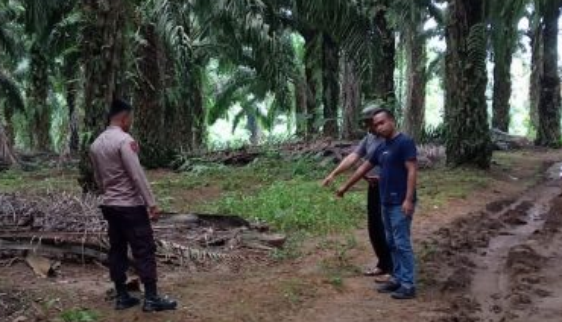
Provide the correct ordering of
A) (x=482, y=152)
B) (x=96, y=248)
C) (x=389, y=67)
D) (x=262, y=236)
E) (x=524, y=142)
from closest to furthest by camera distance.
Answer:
1. (x=96, y=248)
2. (x=262, y=236)
3. (x=482, y=152)
4. (x=389, y=67)
5. (x=524, y=142)

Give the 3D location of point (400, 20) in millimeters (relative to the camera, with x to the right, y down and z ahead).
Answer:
(3074, -3656, 20964)

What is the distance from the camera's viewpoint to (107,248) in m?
7.65

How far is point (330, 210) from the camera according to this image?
11.0 meters

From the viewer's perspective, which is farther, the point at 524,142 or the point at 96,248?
the point at 524,142

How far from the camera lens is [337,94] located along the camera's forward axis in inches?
921

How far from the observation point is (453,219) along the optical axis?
10.8 meters

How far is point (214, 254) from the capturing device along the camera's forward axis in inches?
318

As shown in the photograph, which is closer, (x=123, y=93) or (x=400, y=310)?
(x=400, y=310)

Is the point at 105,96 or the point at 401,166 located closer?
the point at 401,166

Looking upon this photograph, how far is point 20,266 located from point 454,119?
441 inches

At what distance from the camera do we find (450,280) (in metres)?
7.49

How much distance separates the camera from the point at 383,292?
282 inches

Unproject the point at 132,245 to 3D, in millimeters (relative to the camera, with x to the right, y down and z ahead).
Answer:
(-1194, 678, 6088)

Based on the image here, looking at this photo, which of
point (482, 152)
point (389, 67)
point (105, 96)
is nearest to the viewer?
point (105, 96)

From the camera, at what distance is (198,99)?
2836 cm

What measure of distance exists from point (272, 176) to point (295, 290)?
8.51 m

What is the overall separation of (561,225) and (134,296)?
6447mm

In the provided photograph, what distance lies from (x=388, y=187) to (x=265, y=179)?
815 cm

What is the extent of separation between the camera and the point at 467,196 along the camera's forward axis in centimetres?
1296

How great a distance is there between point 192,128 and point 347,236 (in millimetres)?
18288

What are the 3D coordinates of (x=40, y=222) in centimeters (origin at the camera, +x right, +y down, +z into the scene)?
(-264, 67, 820)

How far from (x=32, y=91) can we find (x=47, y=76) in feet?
2.80
